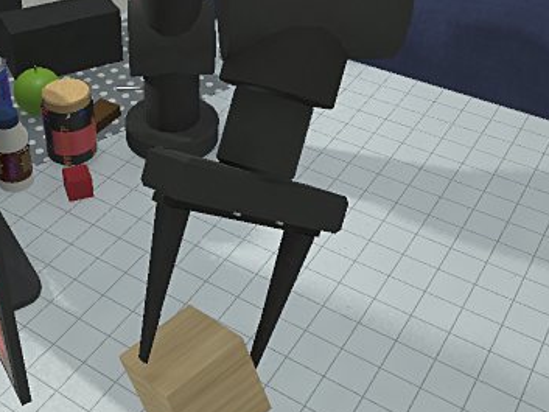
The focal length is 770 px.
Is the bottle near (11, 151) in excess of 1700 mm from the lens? Nope
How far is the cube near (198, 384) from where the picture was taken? About 453 mm
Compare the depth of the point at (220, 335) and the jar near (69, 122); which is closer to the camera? The point at (220, 335)
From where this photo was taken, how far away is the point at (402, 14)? About 443 mm
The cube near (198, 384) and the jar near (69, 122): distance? About 546 mm
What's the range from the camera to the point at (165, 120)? About 965 mm
